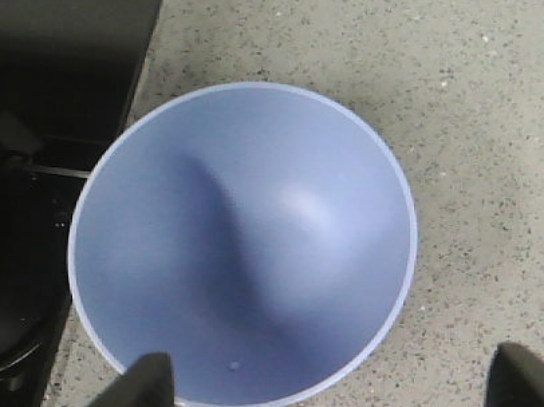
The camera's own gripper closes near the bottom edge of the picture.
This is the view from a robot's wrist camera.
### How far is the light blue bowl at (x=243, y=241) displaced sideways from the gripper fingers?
4.7 centimetres to the left.

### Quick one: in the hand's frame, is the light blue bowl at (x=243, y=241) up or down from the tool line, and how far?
6.4 centimetres down.

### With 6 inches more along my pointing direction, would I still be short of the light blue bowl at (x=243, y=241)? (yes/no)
Yes.

